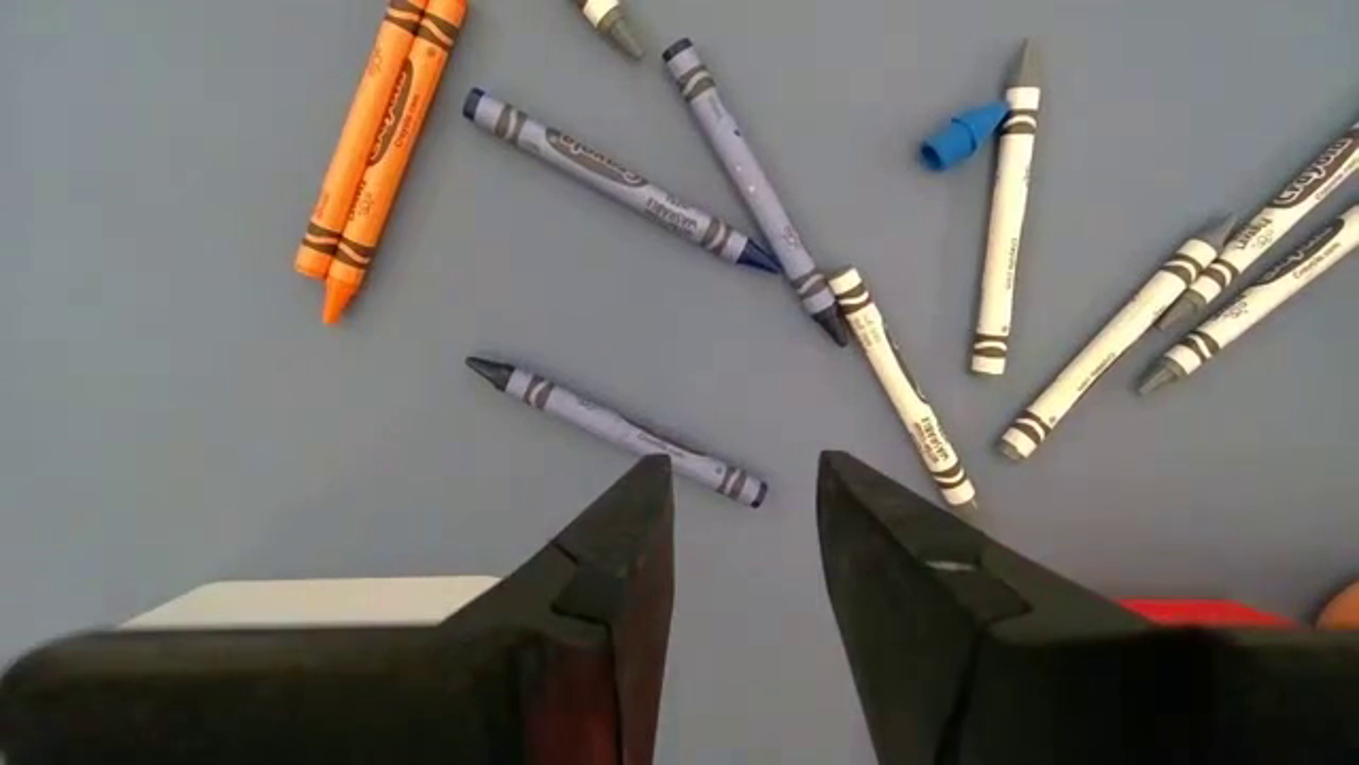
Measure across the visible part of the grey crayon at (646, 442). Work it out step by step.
Physical size ≈ 9.2 cm
Endpoints: (468, 360), (763, 496)
Apparent size = √((763 - 468)² + (496 - 360)²) = 325 px
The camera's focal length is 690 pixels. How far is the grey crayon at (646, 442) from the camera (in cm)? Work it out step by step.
Depth = focal length · physical size / apparent size = 690 · 9.2 / 325 = 19.5 cm
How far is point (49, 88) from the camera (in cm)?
17.7
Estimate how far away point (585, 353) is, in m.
0.195
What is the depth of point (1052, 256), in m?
0.196
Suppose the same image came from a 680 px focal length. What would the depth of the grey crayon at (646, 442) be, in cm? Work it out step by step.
Depth = focal length · physical size / apparent size = 680 · 9.2 / 325 = 19.2 cm
